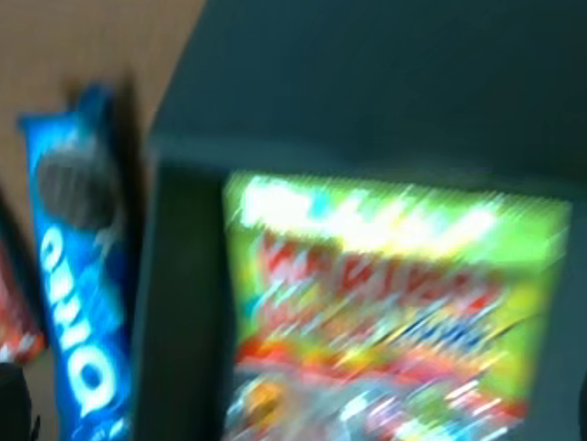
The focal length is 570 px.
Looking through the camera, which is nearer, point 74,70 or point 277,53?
point 277,53

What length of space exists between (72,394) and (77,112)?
0.14 metres

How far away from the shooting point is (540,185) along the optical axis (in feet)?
0.56

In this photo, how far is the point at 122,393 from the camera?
0.27 metres

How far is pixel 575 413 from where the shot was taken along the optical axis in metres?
0.23

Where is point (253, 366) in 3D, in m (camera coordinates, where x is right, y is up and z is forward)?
(-0.019, -0.068, 0.265)

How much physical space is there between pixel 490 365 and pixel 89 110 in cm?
22.5

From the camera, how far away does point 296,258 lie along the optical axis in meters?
0.26

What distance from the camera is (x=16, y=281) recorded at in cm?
31.5

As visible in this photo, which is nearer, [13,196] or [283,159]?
[283,159]

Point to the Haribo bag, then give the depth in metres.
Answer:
[380, 344], 0.246 metres

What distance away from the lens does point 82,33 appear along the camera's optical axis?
324mm

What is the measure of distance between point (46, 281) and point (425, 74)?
0.665ft

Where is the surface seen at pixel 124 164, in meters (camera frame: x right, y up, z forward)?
(-0.093, 0.031, 0.310)

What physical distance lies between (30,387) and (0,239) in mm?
86

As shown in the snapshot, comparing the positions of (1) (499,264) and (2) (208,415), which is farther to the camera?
(2) (208,415)

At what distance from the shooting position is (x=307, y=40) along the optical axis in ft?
0.72

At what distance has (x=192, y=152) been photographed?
208mm
